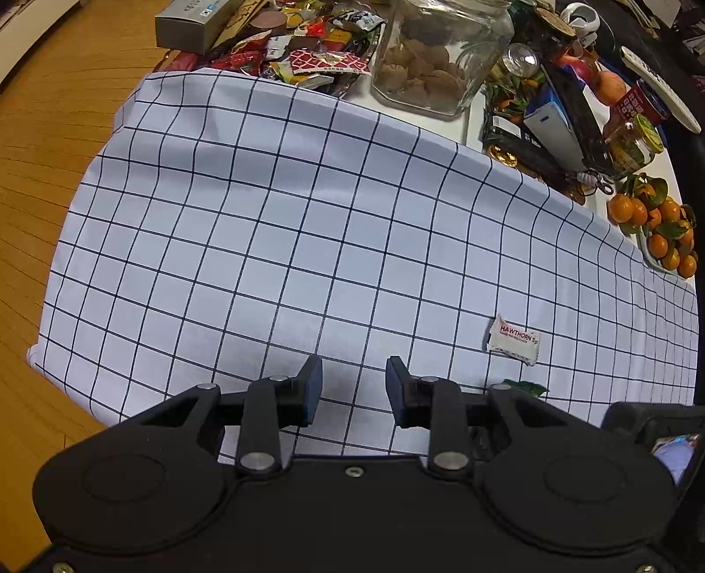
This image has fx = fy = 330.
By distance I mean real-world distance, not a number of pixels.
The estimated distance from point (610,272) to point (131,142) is 0.612m.
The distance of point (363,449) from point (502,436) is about 0.221m.
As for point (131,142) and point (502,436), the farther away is point (131,142).
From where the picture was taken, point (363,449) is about 0.265m away.
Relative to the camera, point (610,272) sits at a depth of 0.354m.
